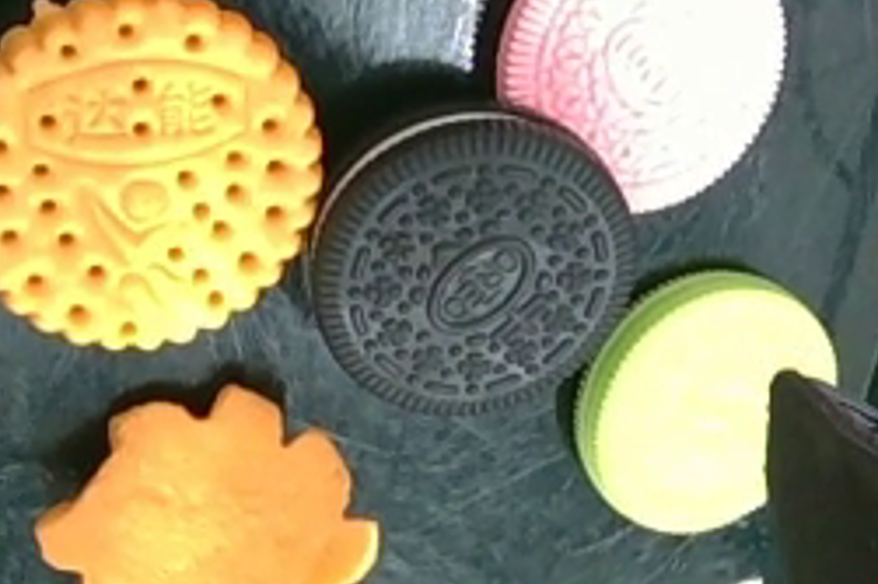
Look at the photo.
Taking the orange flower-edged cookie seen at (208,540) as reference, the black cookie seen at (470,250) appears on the right side in the photo.
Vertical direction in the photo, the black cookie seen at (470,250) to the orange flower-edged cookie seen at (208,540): down.
